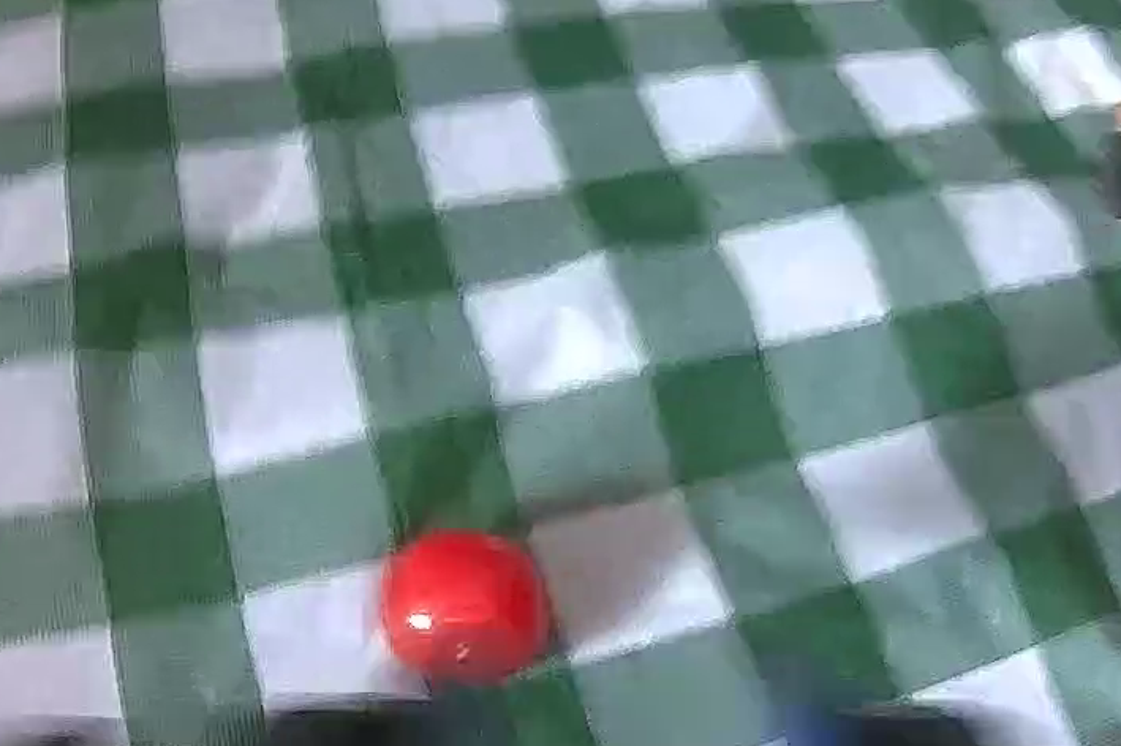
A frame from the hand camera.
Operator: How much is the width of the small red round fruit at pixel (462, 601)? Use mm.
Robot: 31 mm
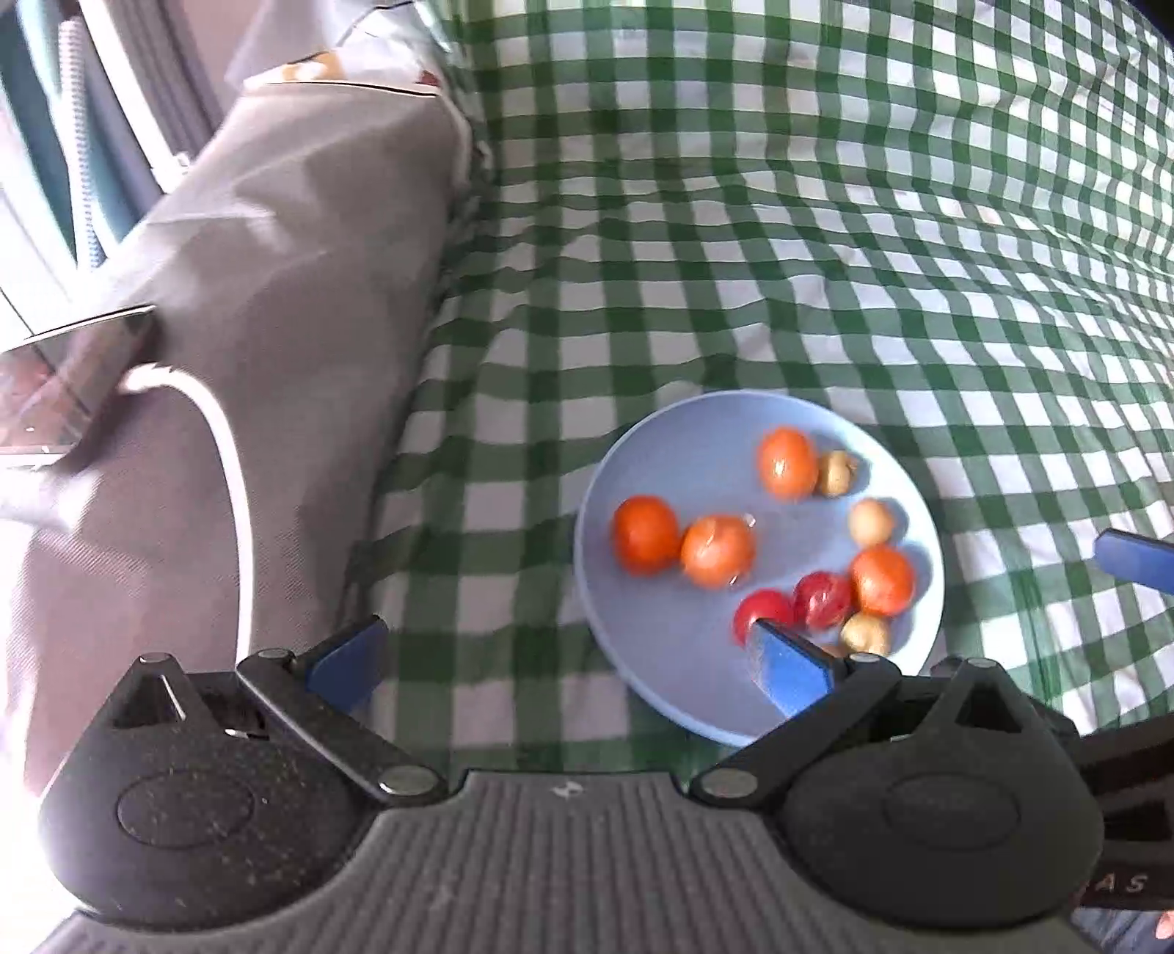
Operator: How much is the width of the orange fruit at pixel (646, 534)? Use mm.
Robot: 32 mm
